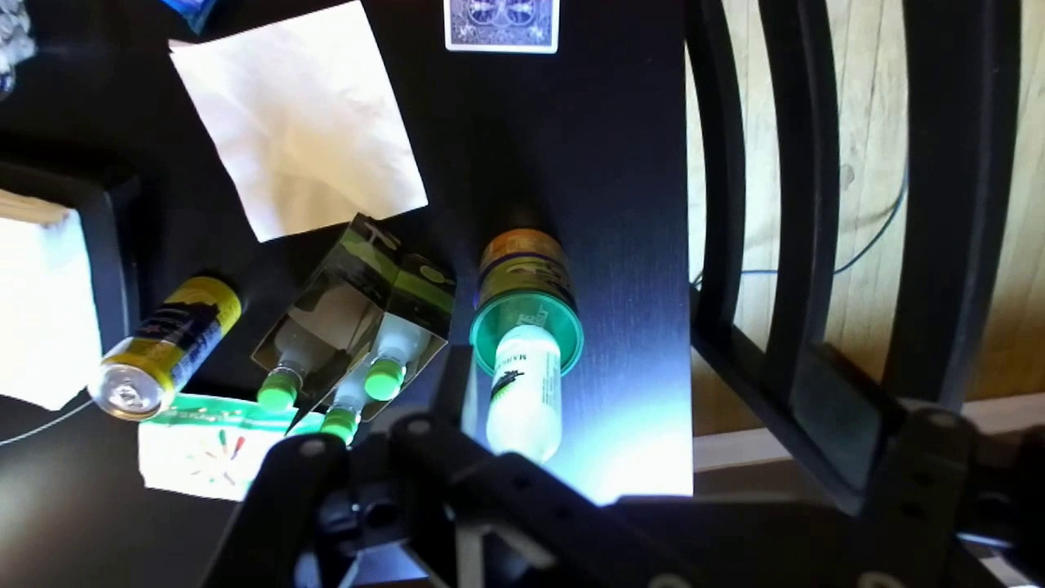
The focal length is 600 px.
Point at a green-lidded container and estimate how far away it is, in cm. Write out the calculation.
Location: (524, 278)
Edge pixels: (478, 301), (575, 301)
Span in the image = 575 - 478 = 97 px
Real span ≈ 7.3 cm
Depth = focal length * real span / span in the image = 600 * 7.3 / 97 = 45.2 cm
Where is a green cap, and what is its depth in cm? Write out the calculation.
Location: (382, 385)
Edge pixels: (377, 400), (390, 360)
Span in the image = sqrt((390 - 377)^2 + (400 - 360)^2) = 42 px
Real span ≈ 3.0 cm
Depth = focal length * real span / span in the image = 600 * 3.0 / 42 = 42.9 cm
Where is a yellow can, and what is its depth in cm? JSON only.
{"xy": [150, 364], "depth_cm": 44.8}
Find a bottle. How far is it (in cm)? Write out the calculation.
Location: (524, 421)
Edge pixels: (491, 394), (560, 394)
Span in the image = 560 - 491 = 69 px
Real span ≈ 4.4 cm
Depth = focal length * real span / span in the image = 600 * 4.4 / 69 = 38.3 cm
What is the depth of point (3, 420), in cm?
64.5
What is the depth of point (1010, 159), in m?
0.294
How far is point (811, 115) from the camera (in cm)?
40.4
